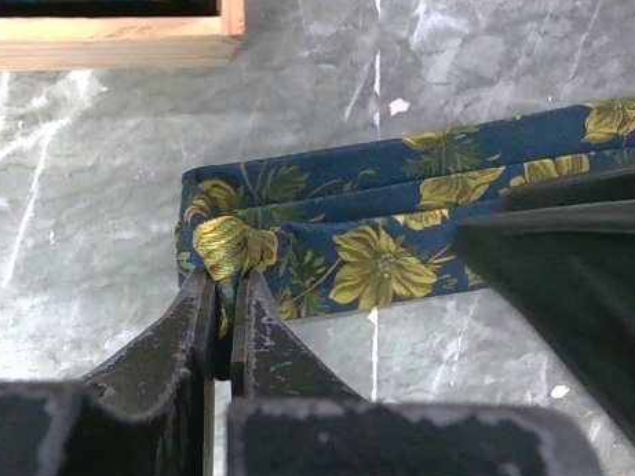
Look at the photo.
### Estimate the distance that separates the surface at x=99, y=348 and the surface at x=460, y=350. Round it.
15 centimeters

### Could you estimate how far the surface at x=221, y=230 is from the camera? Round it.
13 centimeters

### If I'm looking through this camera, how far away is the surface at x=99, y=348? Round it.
22 centimeters

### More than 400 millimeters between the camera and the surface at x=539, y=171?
No

